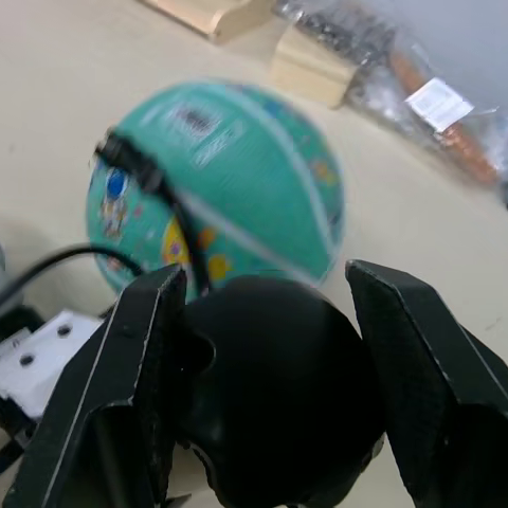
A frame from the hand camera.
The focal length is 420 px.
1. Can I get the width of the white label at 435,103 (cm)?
6.1
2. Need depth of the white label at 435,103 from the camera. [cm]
50.3
